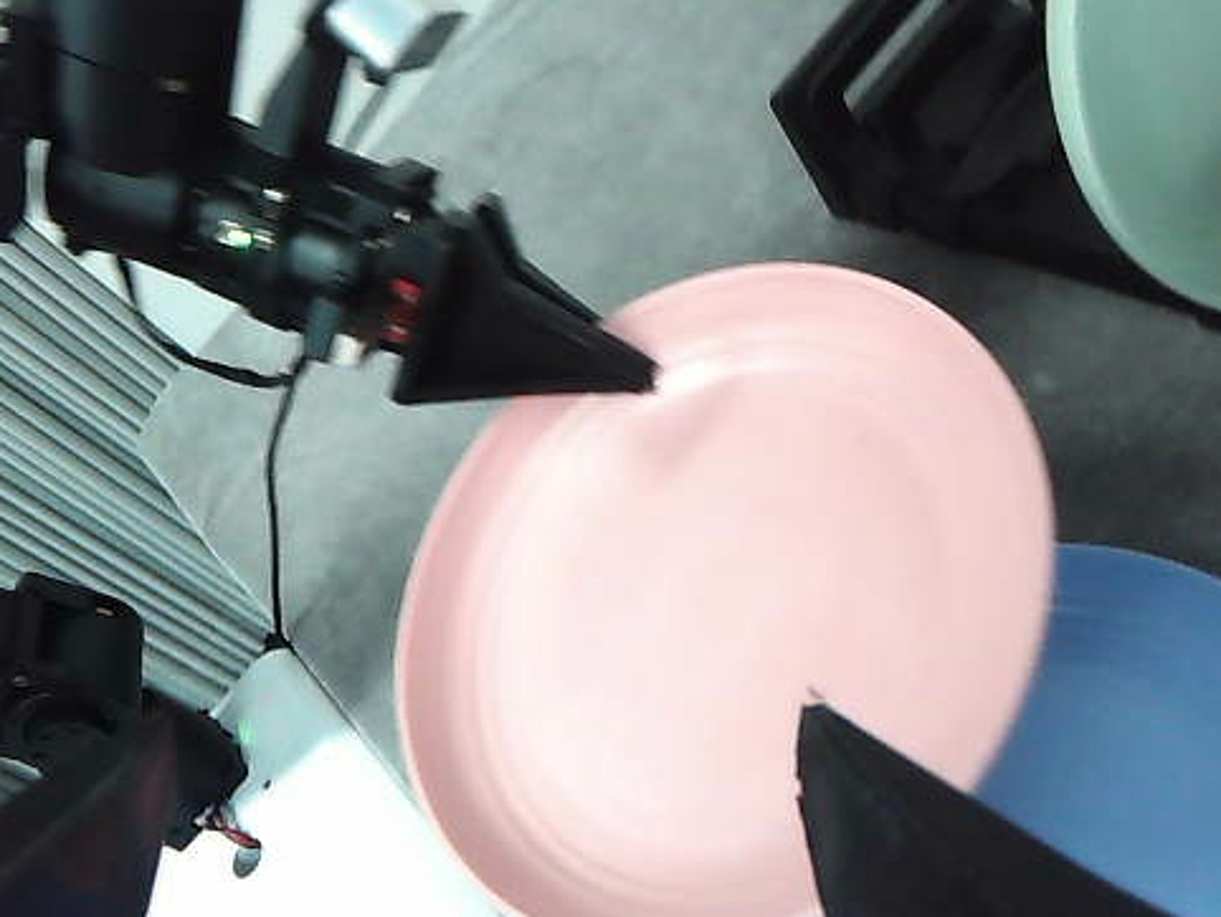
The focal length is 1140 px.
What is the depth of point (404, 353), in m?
0.362
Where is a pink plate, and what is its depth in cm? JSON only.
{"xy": [811, 520], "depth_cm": 33.0}
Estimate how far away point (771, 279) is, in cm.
34.2
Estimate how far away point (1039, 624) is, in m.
0.248
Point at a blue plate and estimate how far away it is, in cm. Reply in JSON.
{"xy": [1133, 761], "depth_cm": 35.3}
